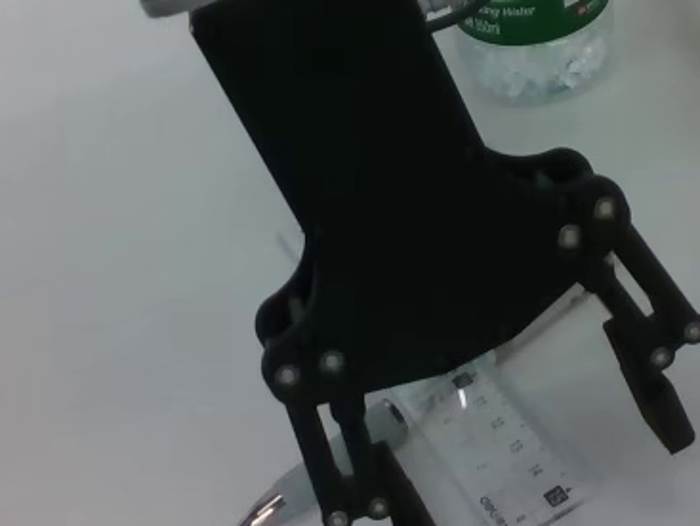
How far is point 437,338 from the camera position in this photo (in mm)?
238

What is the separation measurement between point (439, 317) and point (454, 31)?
21.6 cm

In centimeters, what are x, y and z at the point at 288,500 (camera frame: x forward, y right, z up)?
(32.3, -1.6, -6.5)

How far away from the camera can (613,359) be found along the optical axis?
33.5 cm

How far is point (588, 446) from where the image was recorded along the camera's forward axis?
1.042ft

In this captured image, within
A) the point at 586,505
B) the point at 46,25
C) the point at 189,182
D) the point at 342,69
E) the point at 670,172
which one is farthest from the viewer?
the point at 46,25

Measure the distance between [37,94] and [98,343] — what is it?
0.507ft

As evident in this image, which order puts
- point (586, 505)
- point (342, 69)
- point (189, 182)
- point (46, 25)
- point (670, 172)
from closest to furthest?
point (342, 69) < point (586, 505) < point (670, 172) < point (189, 182) < point (46, 25)

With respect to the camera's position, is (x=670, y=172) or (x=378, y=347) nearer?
(x=378, y=347)

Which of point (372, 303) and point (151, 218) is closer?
point (372, 303)

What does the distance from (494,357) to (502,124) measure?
0.107 metres

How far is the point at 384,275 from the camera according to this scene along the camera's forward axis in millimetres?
230

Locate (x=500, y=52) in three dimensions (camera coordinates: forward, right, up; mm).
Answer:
(406, 54, 75)

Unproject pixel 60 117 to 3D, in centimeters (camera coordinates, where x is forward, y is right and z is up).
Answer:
(48.3, -11.9, 6.0)

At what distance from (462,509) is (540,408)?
37 millimetres

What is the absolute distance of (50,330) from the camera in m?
0.399

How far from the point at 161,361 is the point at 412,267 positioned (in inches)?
6.58

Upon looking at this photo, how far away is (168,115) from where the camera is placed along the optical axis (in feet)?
1.535

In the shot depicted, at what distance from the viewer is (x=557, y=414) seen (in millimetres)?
327

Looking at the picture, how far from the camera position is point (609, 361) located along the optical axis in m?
0.335

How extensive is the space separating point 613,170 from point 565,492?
0.417ft

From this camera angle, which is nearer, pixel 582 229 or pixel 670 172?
pixel 582 229

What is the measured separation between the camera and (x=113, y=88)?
1.604 ft
